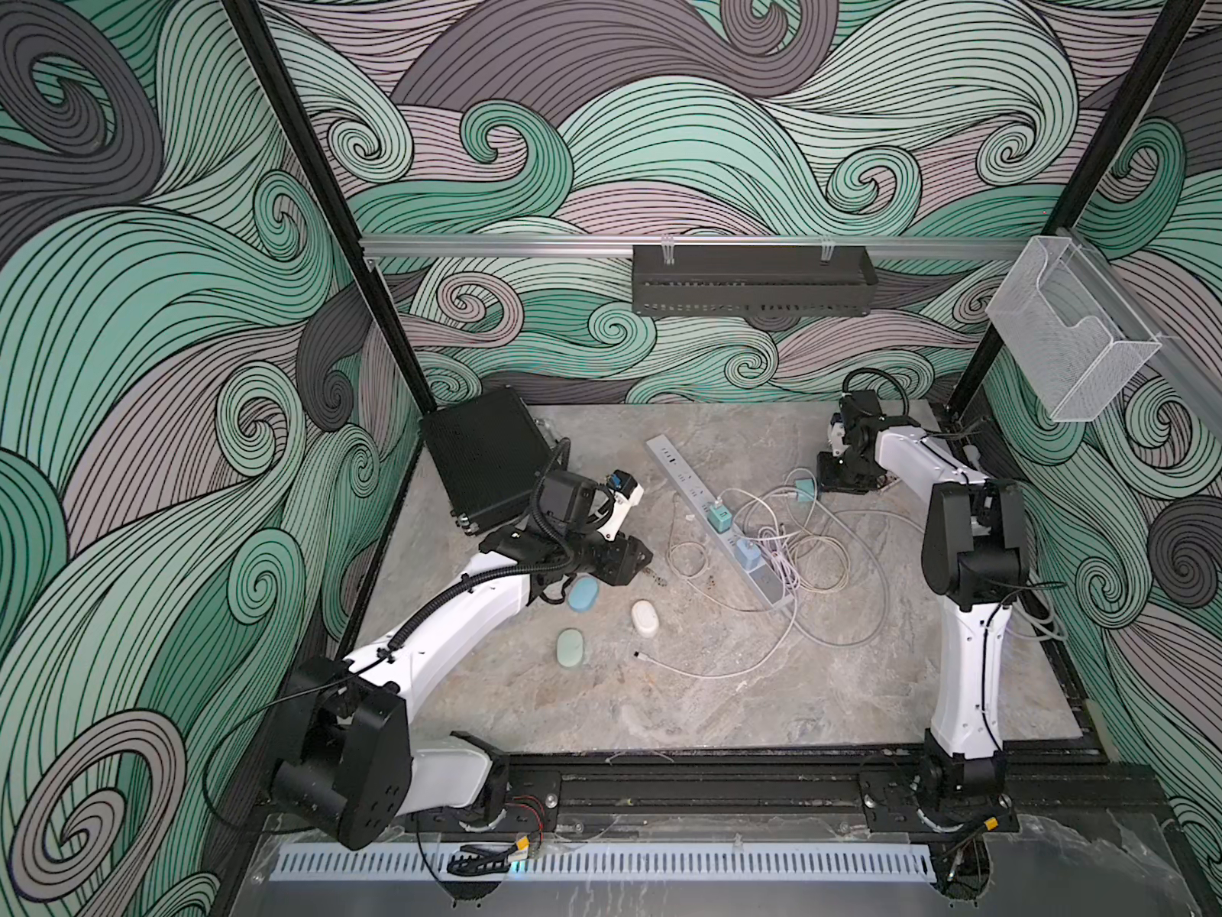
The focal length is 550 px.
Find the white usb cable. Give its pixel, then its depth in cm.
(740, 608), 93.3 cm
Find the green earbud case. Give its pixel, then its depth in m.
(571, 643), 0.875 m
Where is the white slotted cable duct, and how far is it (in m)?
(405, 868), 0.707 m
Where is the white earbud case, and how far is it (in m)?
(645, 617), 0.902 m
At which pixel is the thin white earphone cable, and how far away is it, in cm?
(667, 545), 100.7 cm
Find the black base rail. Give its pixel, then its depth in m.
(877, 789), 0.752 m
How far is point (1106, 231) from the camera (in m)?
0.860
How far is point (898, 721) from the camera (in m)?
0.822
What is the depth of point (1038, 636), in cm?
90.2
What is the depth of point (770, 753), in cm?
81.7
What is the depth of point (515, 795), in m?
0.749
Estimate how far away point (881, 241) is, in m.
0.969
